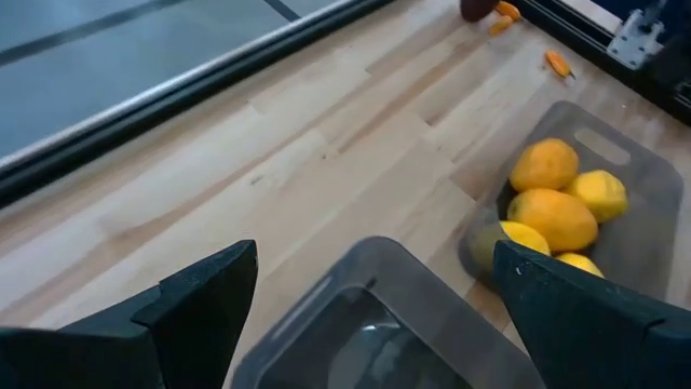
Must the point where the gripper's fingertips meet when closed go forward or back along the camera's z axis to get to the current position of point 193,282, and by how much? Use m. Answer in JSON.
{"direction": "back", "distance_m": 0.034}

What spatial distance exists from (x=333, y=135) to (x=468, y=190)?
0.514 feet

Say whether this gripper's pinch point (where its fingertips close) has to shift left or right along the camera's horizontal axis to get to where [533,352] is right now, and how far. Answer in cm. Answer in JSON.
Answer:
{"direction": "right", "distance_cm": 3.7}

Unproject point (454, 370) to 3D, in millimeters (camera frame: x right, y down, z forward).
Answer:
(86, 140, 282)

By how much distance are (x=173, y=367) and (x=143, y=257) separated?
252mm

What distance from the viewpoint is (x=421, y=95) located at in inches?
17.06

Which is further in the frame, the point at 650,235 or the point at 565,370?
the point at 650,235

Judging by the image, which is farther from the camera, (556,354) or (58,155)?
(58,155)

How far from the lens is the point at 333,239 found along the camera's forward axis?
0.318m

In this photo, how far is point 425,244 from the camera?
33.4 cm

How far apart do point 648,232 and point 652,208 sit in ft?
0.209

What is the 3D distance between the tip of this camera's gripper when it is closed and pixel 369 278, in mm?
188

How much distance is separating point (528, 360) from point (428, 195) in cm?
18.4

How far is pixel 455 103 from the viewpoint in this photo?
1.441ft

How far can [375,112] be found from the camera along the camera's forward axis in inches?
15.89

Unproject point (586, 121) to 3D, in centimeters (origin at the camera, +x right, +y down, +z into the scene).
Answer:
(24.7, -7.8, 35.7)

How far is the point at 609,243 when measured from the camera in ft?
1.241

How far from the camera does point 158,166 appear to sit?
1.043ft

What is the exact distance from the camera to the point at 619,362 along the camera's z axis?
0.064m

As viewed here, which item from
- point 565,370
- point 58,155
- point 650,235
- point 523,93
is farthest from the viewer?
point 523,93

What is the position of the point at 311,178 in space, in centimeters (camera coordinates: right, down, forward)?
(-3.5, -1.8, 34.4)

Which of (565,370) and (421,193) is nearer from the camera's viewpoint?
(565,370)

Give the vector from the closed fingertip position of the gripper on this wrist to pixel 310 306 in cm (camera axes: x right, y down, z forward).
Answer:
(-3.6, 5.6, 13.1)

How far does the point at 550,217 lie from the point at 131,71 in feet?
5.601

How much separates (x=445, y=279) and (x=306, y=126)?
208 mm

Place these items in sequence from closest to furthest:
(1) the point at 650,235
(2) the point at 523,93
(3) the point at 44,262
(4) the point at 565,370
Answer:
(4) the point at 565,370 → (3) the point at 44,262 → (1) the point at 650,235 → (2) the point at 523,93

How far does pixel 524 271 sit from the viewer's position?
90 mm
